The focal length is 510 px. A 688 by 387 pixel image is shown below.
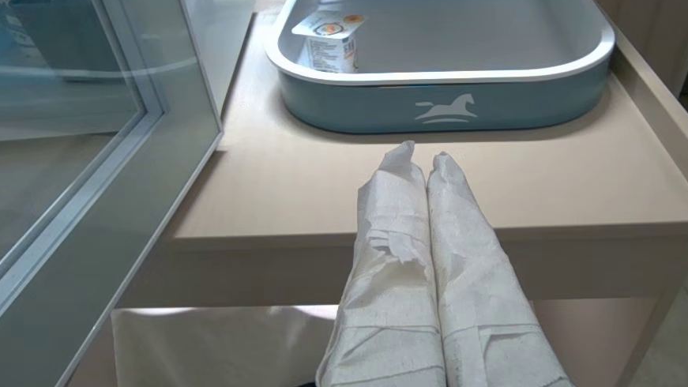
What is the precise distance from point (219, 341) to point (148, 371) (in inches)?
5.02

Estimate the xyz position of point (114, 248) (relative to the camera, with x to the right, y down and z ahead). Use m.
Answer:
(-0.151, 0.037, 0.350)

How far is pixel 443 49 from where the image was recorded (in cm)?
62.6

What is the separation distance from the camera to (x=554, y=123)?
47.9cm

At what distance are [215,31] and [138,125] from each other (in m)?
0.166

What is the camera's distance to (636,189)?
40.3 centimetres

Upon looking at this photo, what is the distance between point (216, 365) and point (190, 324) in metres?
0.083

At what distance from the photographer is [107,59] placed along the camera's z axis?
0.411 meters

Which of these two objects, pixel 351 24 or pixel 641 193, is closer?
pixel 641 193

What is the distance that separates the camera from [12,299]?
10.80 inches

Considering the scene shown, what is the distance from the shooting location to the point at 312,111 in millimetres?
507

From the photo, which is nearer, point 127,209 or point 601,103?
point 127,209

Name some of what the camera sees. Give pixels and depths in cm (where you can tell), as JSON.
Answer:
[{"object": "blue-grey tray", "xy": [441, 102], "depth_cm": 47.0}, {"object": "open door", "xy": [69, 193]}, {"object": "small tub", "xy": [330, 43], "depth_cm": 52.5}]

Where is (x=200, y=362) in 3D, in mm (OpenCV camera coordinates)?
(-202, 239, 728)

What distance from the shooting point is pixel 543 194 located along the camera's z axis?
0.409m

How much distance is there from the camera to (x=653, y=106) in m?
0.457

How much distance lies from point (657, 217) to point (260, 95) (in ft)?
1.325
